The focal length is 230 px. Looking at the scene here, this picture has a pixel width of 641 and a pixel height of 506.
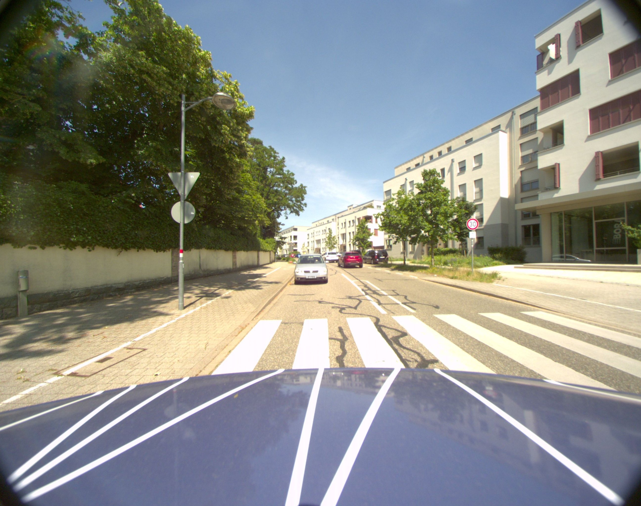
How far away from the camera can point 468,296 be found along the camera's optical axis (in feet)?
25.4

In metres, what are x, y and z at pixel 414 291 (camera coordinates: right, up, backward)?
(3.64, -1.42, -8.82)

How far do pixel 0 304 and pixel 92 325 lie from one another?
6.97 ft

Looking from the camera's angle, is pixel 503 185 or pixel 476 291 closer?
pixel 476 291

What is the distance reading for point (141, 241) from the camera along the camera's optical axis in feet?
26.8

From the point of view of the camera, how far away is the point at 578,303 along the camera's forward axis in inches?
245

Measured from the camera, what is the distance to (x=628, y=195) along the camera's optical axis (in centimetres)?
1249

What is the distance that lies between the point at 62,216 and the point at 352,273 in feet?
45.6

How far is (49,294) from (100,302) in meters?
1.25

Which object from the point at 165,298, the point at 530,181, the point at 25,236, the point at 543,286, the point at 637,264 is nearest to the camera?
the point at 25,236

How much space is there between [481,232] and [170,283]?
29751 mm

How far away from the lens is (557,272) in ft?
40.6

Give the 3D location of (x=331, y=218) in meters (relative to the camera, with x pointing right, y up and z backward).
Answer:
(3.08, 11.73, -70.83)

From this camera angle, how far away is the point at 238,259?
54.5 feet

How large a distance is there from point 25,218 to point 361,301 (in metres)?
8.92

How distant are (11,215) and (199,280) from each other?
7025mm

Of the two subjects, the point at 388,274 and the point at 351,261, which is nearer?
the point at 388,274

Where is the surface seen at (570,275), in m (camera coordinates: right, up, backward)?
(12.58, -0.99, -11.40)

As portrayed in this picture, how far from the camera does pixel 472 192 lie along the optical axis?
86.6ft

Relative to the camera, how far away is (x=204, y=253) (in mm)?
12323

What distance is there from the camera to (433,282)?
422 inches

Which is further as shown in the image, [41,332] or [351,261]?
[351,261]

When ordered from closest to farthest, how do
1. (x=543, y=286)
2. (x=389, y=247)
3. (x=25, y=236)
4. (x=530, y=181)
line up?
(x=25, y=236) → (x=543, y=286) → (x=530, y=181) → (x=389, y=247)
